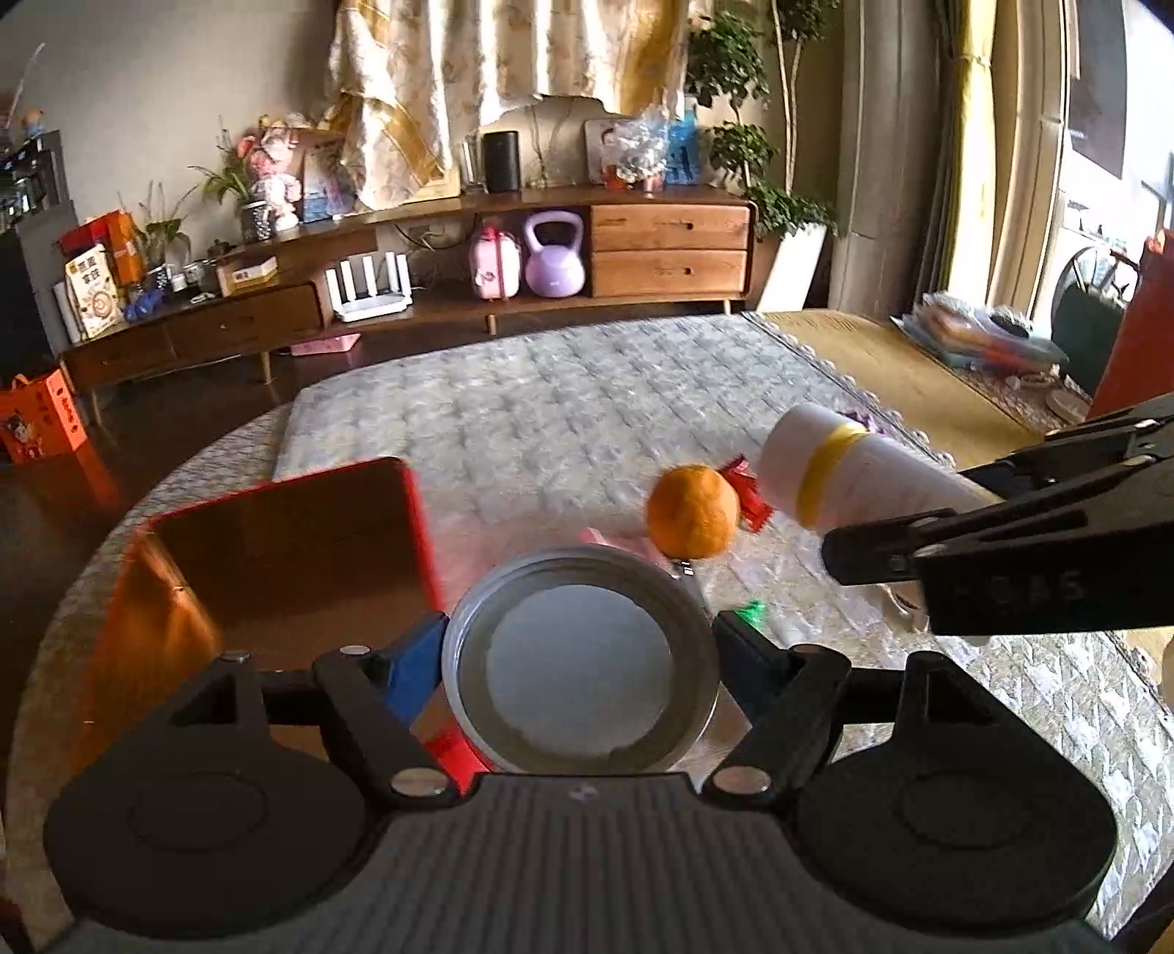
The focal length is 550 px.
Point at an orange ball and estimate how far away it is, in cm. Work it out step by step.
Position in the image: (690, 514)
Opposite edges: (646, 512), (739, 512)
Apparent span = 739 - 646 = 93 px
Real span ~ 5.2 cm
Distance = focal length * real span / apparent span = 550 * 5.2 / 93 = 30.8 cm
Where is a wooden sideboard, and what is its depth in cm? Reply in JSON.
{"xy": [674, 243], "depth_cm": 153.9}
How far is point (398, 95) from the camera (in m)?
1.310
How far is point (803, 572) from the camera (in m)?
0.306
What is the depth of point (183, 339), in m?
1.422
